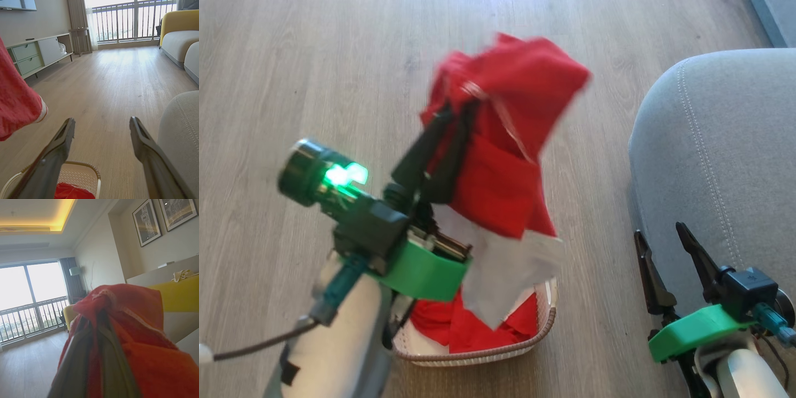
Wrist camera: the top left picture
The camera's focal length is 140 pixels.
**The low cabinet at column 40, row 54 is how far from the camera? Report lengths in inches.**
approximately 68.6 in

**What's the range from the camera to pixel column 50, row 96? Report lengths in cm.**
approximately 138.9 cm

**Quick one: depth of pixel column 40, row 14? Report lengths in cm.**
approximately 224.8 cm

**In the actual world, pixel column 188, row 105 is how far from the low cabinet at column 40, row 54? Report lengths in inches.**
approximately 70.1 in

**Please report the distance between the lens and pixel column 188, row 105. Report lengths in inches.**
approximately 15.5 in

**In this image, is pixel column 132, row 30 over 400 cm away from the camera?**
no

